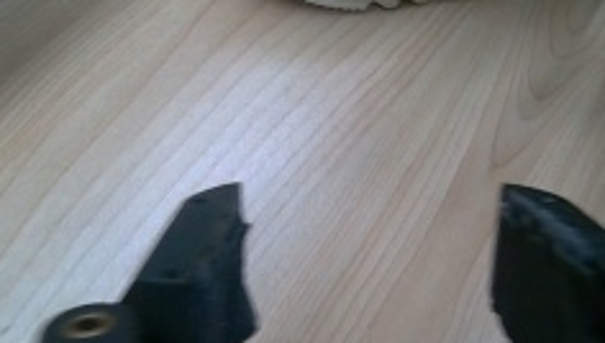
Between the point at x=85, y=147 and the point at x=167, y=254, the object deeper in the scene is the point at x=85, y=147.
The camera sees the point at x=396, y=149 at a depth of 0.209 metres.
The point at x=578, y=285 appears at a camera distance of 0.077 metres.
As far as I can tell, the point at x=285, y=193 is 0.190 metres from the camera.
